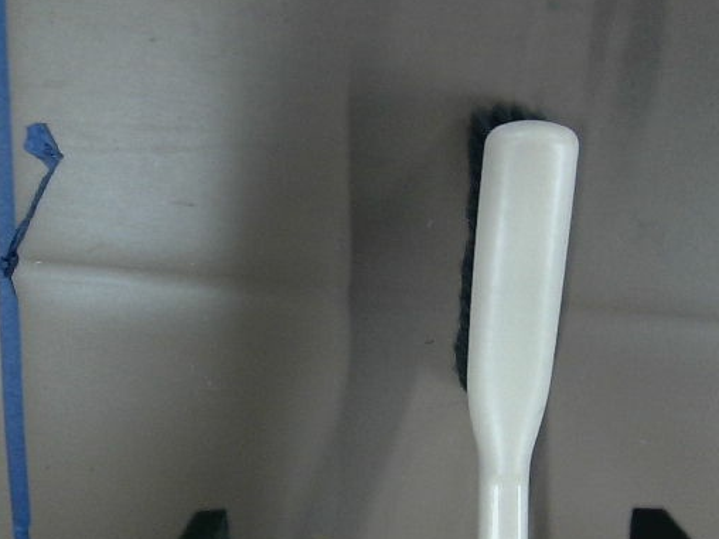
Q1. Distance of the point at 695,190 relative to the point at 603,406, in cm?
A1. approximately 12.4 cm

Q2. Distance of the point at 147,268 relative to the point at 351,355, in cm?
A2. approximately 11.2 cm

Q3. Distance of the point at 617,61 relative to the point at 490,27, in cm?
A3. approximately 6.2 cm

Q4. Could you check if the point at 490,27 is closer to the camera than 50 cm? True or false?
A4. true

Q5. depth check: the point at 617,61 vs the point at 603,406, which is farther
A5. the point at 603,406

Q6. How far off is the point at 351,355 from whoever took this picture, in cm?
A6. approximately 34.5 cm

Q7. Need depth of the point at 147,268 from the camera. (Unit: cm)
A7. approximately 33.0 cm

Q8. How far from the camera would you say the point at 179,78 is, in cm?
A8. approximately 30.6 cm

